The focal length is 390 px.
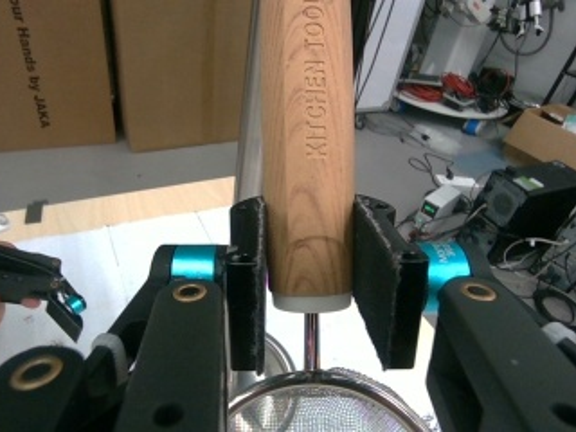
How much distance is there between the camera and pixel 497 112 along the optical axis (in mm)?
2702

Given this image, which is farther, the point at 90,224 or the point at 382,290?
the point at 90,224

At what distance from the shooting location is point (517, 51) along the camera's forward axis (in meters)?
2.861

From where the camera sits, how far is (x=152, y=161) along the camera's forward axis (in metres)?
1.843

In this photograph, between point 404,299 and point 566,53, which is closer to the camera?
point 404,299

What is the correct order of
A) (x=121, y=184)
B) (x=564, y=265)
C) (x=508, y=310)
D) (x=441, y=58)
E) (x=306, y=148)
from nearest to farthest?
(x=508, y=310) → (x=306, y=148) → (x=564, y=265) → (x=121, y=184) → (x=441, y=58)

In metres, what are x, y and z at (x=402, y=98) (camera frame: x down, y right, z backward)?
(-0.788, 0.759, -2.649)

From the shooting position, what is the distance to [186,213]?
586 millimetres

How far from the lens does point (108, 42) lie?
168.7cm

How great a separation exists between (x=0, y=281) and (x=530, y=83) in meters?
3.415

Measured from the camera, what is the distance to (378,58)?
233.7cm

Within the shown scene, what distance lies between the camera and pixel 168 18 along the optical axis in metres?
1.566

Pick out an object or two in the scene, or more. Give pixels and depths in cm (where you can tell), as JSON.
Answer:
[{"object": "mesh bowl", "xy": [319, 405]}, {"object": "carton", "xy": [13, 67], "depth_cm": 151.8}, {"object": "handle", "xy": [305, 152], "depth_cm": 9.8}]

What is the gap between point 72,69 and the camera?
1623 mm

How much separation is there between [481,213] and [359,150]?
85.0 centimetres

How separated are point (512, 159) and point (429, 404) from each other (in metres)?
2.430

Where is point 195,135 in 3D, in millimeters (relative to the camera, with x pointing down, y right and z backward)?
(-404, -469, -1951)

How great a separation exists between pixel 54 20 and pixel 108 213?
4.451ft
